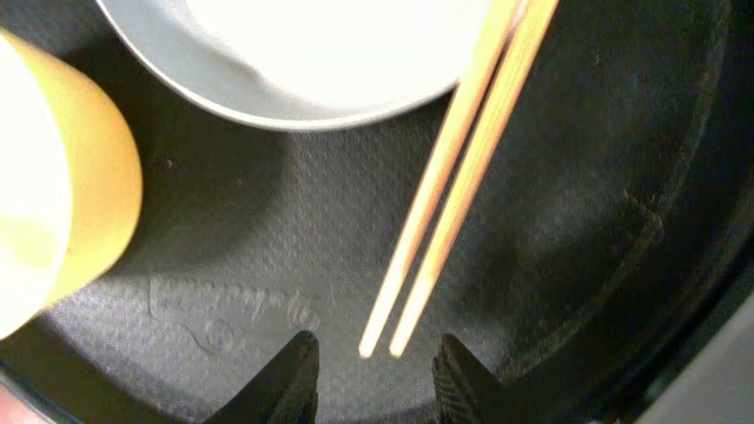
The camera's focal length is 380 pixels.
Operator: In the left-right direction, how far is the wooden chopstick at pixel (422, 289) from the fingers? Answer in millimeters. Tell me briefly.
Robot: 19 millimeters to the right or so.
Operator: After a 40 millimeters push forward along its pointing axis, is the end effector still shy of the wooden chopstick at pixel (422, 289)?
Robot: yes
